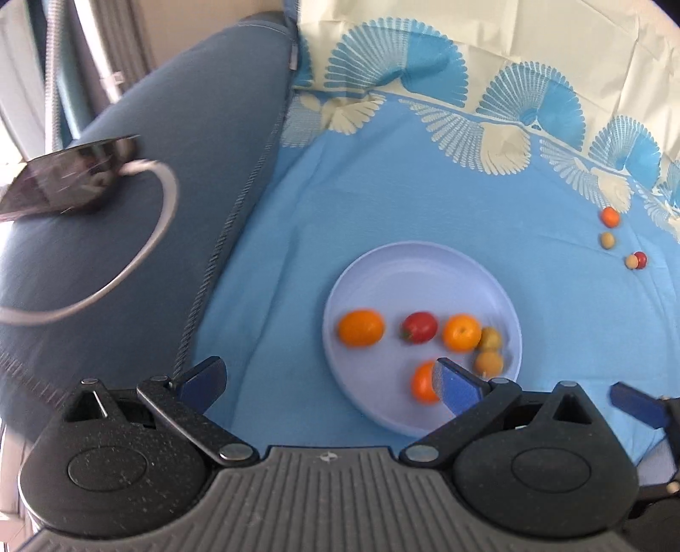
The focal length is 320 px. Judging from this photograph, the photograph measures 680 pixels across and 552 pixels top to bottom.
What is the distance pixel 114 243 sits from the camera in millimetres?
169

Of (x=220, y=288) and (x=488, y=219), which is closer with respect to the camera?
(x=220, y=288)

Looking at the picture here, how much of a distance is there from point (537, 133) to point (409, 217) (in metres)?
0.391

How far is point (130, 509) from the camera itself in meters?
0.037

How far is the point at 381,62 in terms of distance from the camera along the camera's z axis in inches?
16.99

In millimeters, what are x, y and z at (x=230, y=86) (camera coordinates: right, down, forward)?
(-120, -234, 307)

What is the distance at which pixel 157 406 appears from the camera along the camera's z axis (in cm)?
7.4

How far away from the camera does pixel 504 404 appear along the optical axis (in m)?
0.077

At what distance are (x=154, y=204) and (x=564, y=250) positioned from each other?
488 millimetres

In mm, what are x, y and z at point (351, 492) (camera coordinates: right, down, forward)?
(4, 39, 50)

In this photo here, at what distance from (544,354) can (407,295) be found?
0.567 feet

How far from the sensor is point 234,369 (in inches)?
10.43

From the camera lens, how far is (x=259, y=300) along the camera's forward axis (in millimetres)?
303

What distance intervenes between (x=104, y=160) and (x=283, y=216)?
213 millimetres

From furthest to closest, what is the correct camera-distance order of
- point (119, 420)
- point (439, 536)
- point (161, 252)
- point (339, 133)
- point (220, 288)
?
1. point (339, 133)
2. point (220, 288)
3. point (161, 252)
4. point (119, 420)
5. point (439, 536)

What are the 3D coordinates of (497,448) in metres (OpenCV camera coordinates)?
(0.037, 0.037, 0.057)

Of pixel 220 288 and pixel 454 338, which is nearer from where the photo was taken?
pixel 454 338

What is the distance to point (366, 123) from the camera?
0.441 meters

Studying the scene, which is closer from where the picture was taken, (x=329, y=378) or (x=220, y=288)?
(x=329, y=378)

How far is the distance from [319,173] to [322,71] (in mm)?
223

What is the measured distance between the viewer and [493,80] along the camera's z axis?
0.429 m

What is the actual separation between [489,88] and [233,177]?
1.570ft

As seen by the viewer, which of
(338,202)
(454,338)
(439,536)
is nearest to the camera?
(439,536)
